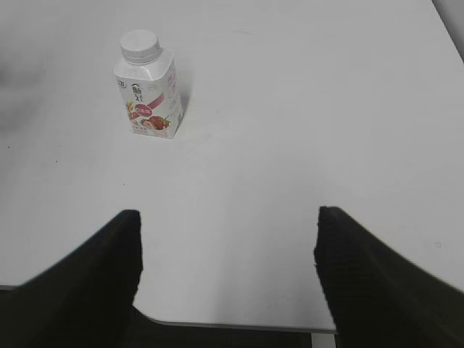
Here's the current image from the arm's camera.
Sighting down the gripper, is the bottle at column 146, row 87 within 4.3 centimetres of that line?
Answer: No.
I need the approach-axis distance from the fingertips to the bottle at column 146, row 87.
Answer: 0.278 metres.
